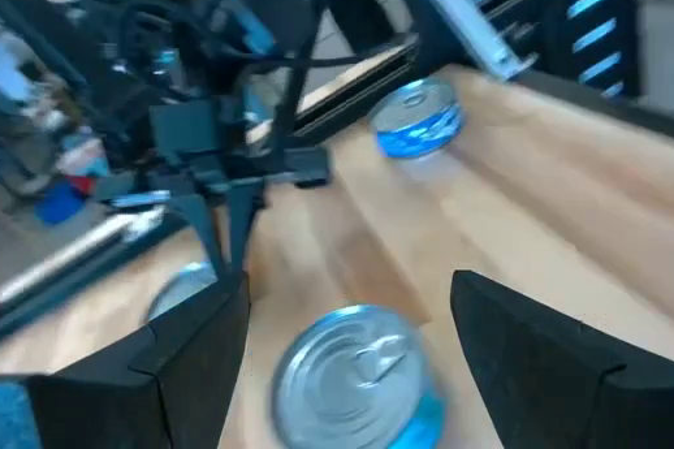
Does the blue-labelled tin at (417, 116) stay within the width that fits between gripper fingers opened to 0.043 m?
No.
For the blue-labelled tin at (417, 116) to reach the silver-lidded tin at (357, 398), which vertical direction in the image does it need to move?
down
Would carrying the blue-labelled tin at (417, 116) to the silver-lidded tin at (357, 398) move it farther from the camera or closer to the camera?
closer
